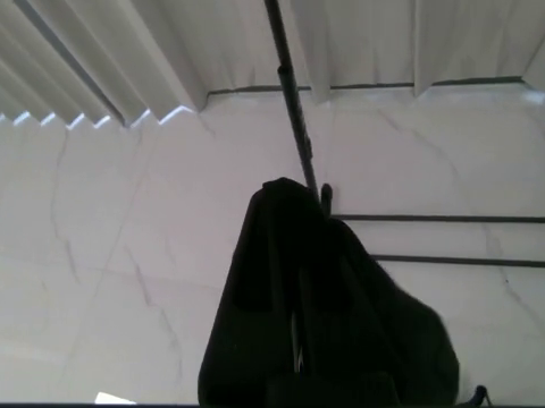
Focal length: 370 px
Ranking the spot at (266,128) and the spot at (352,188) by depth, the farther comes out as the spot at (266,128).
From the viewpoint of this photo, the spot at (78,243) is 1.48 metres away.
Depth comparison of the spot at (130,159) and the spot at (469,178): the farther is the spot at (130,159).
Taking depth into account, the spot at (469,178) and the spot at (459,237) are 0.23 metres apart.
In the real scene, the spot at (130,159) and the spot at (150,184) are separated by 0.20 metres, point to point.
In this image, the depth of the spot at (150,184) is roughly 1.55 metres.
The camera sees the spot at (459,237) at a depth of 1.20 metres.
